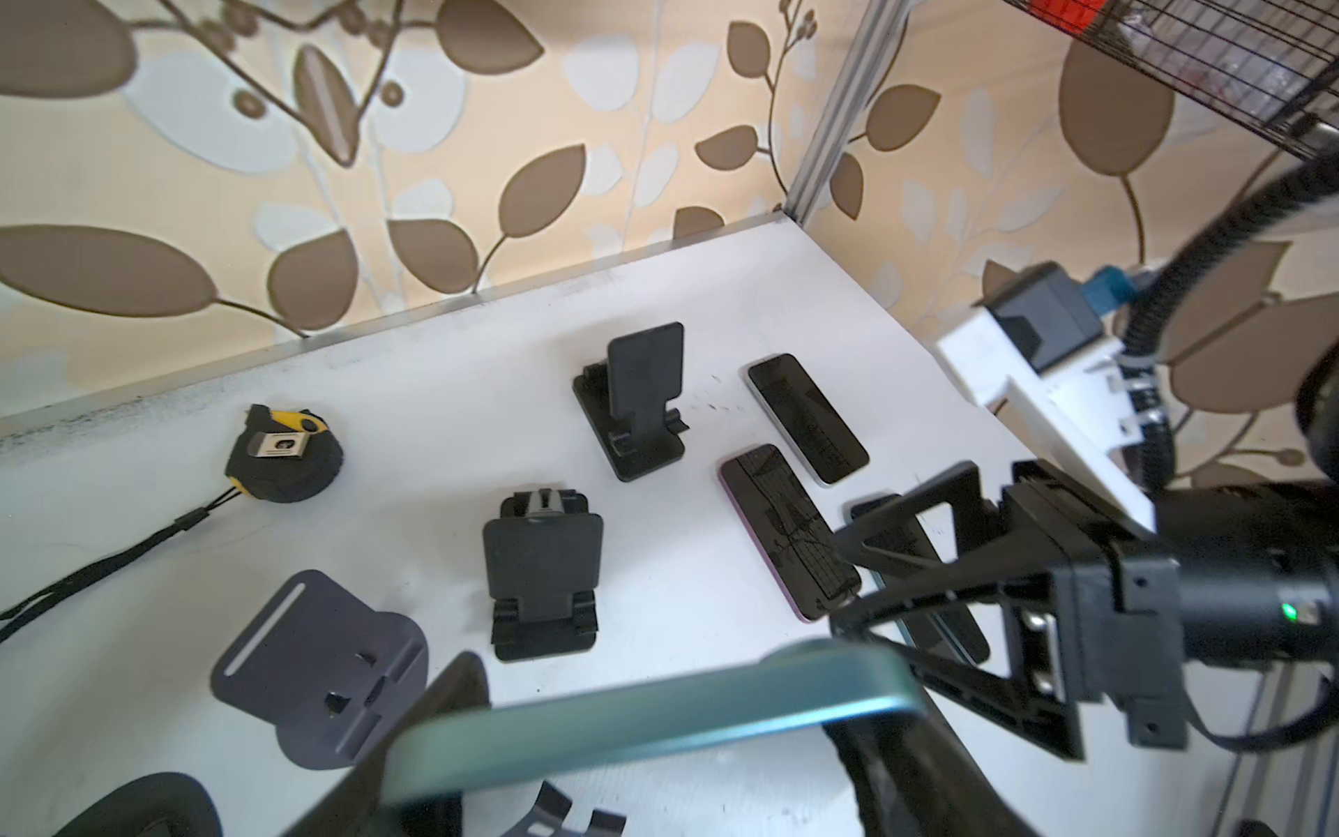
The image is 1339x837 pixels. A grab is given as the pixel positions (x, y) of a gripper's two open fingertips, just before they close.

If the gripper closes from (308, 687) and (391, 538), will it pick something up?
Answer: No

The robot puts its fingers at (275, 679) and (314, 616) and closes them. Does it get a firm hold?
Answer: No

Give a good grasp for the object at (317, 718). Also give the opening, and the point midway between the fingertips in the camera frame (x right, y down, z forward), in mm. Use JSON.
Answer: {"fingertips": [[242, 739], [339, 570]], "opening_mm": 75, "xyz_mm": [-190, 110, 237]}

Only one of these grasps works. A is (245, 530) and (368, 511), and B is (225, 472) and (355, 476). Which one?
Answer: B

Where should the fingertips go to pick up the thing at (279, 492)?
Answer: [[222, 504], [349, 429]]

